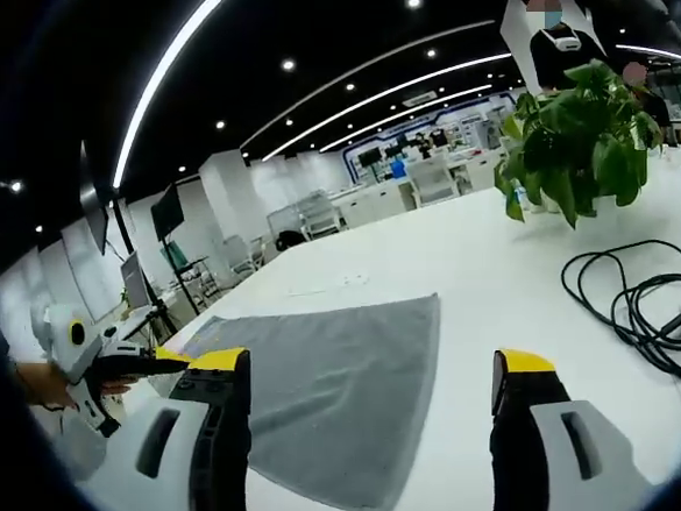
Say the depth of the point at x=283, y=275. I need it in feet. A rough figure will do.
3 feet

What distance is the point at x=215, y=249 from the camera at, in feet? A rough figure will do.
14 feet

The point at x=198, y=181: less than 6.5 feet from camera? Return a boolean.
False

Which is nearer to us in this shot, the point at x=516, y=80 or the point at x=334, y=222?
The point at x=334, y=222

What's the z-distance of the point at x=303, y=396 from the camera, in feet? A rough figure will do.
1 foot

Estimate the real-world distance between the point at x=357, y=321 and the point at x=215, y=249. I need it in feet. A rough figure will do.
15 feet

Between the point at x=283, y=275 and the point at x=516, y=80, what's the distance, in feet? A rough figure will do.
23 feet

